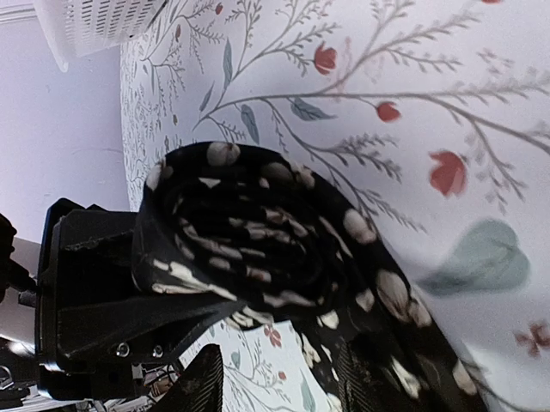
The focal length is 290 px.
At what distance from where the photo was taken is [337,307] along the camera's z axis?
0.314 ft

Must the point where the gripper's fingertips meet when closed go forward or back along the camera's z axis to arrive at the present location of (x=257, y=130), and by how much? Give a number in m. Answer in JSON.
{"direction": "forward", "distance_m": 0.039}

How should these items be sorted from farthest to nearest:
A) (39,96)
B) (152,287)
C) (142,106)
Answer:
(39,96) → (142,106) → (152,287)

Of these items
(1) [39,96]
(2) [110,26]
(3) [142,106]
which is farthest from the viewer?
(1) [39,96]

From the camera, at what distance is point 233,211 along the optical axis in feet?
0.302

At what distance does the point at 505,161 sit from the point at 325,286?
0.212ft

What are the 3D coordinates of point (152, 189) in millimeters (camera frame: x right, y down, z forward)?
(-35, -4, 77)

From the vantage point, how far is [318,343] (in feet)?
0.386

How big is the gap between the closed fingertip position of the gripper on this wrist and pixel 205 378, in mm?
31

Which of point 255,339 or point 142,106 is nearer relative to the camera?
point 255,339

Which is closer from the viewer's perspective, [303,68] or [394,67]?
[394,67]

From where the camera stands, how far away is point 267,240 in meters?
0.092

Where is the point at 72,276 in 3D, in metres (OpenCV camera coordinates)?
(-0.090, 0.032, 0.106)

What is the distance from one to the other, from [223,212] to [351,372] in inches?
2.50

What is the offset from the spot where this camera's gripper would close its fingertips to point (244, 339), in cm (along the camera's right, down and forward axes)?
(-2.4, 4.3, 9.8)

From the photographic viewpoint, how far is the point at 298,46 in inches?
3.92

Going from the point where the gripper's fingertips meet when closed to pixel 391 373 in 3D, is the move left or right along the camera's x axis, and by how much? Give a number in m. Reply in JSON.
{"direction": "right", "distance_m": 0.038}

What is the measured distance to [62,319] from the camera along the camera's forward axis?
0.287 ft

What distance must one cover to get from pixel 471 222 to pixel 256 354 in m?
0.165

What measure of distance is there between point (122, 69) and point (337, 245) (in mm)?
597

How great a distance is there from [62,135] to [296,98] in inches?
26.34

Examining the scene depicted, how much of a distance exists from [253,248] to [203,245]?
17 mm

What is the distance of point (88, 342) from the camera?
0.083 meters

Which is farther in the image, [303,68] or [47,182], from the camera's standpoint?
[47,182]

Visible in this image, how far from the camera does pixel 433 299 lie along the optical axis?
2.86 inches

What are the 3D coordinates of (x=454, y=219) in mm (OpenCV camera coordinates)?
(45, 4, 65)

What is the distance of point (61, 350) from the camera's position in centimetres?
8.0
